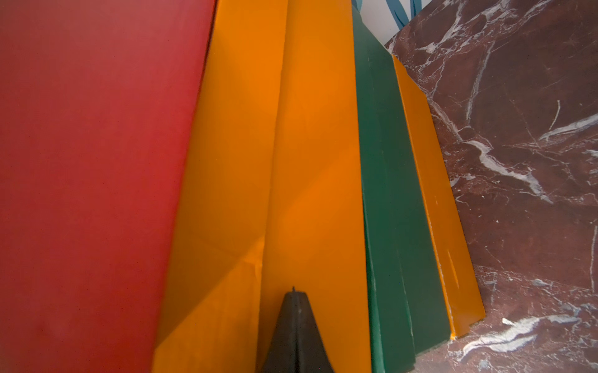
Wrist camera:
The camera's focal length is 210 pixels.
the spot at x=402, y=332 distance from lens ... 14 centimeters
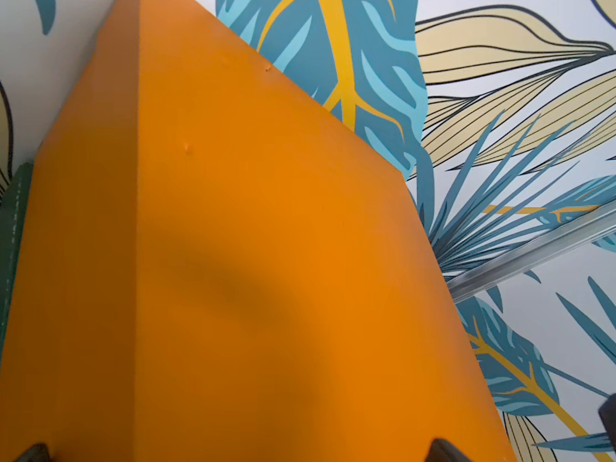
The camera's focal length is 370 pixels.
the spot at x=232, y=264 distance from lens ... 12 centimeters
